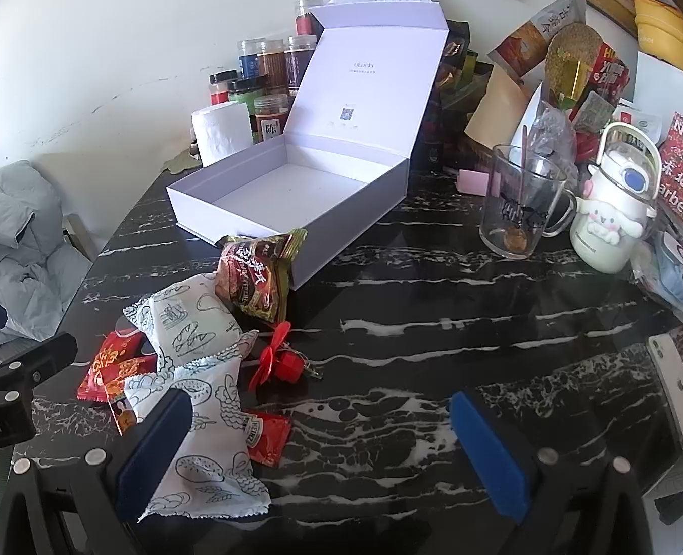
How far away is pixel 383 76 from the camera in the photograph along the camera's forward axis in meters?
0.380

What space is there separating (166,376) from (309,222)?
16.8 centimetres

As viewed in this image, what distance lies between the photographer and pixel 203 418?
14.5 cm

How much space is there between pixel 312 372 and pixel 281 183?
31.9 centimetres

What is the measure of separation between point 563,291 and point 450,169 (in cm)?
30.4

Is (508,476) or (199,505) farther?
(199,505)

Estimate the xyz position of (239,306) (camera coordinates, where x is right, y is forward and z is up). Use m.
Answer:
(-0.086, 0.250, -0.024)

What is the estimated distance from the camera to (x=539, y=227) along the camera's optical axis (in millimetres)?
280

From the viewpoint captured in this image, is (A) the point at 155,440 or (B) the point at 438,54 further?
(B) the point at 438,54

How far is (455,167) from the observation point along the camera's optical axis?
505 millimetres

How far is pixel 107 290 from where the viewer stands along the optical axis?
290 millimetres

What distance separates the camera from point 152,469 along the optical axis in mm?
65

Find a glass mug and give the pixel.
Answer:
(522,200)

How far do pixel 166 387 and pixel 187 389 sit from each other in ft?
0.048

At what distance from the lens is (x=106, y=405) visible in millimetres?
188

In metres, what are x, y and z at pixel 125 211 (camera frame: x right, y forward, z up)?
(-0.619, 0.722, 0.203)

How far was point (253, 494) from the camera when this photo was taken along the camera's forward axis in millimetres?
132

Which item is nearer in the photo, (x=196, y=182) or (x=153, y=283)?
(x=153, y=283)
